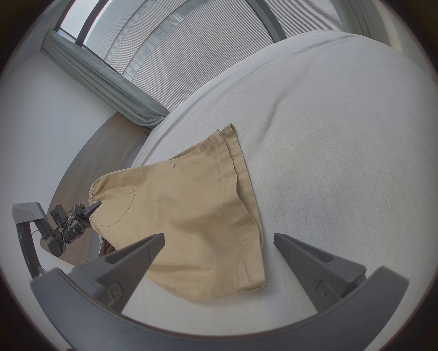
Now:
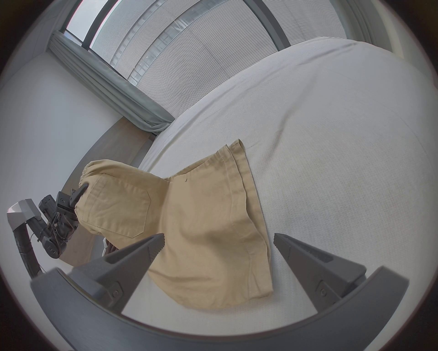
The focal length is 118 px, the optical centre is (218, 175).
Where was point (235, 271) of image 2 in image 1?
[224, 259]
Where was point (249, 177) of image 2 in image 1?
[241, 160]
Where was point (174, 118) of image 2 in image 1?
[168, 111]
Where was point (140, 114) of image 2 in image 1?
[134, 108]
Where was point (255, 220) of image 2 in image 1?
[246, 203]
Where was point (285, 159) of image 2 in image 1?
[277, 140]
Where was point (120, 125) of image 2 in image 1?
[115, 120]
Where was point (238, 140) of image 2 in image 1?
[230, 124]
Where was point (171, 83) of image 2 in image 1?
[166, 76]
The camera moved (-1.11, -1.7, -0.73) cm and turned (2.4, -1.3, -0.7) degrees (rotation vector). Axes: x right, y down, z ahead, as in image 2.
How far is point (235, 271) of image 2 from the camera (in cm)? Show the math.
Match in image 1: (224, 259)
Lens distortion: too large to triangulate
Depth by eye ≈ 11.3 cm
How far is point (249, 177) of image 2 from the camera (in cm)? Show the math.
Match in image 1: (241, 160)
Lens distortion: small
With the camera's turn undone = (241, 160) rotated by (-2.4, 1.3, 0.7) degrees = (244, 165)
Parallax in y = 165 - 177 = -12 px
Pixels from centre = 165 - 175 = -10 px
Depth = (focal length × move down - pixels from centre × move ahead) / parallax = (118 × (-1.7) - (-10) × (-0.73)) / (-12) = (-200.6 - 7.3) / (-12) = -207.9 / (-12) = 17.3 cm
